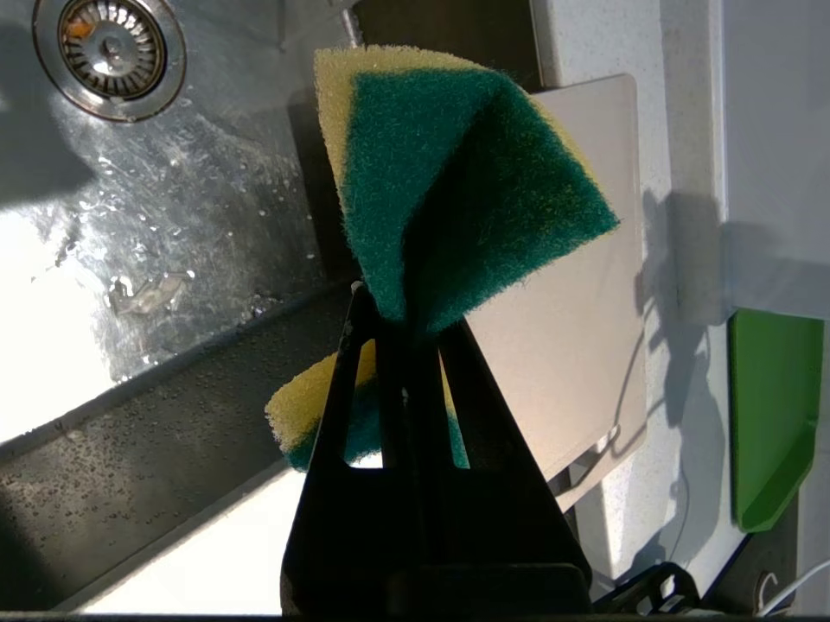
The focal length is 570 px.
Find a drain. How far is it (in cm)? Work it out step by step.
Location: (111, 48)
Opposite edges: (41, 60), (184, 60)
Size in pixels = 184 − 41 = 143 px
Actual size ≈ 11.1 cm
Depth = focal length × actual size / size in pixels = 570 × 11.1 / 143 = 44.2 cm
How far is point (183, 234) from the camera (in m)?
0.504
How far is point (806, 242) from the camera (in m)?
0.511
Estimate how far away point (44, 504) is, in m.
0.377
